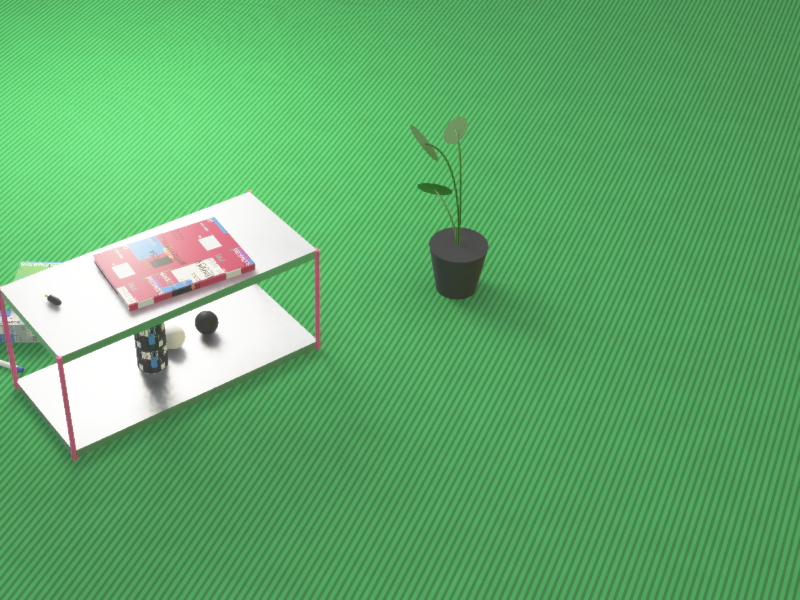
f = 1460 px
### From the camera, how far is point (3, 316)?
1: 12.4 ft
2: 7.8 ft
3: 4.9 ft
2

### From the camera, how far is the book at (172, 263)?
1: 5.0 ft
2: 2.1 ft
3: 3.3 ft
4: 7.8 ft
4

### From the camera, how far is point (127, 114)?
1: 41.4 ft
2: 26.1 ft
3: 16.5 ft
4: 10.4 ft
4

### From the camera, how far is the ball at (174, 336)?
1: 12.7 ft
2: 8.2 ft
2

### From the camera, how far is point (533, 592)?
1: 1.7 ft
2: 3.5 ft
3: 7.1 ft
3

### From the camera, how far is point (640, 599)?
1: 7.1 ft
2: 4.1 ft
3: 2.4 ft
1

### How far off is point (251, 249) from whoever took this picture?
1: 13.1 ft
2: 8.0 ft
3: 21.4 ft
2

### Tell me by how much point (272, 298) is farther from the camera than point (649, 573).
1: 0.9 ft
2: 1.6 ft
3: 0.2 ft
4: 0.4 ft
2

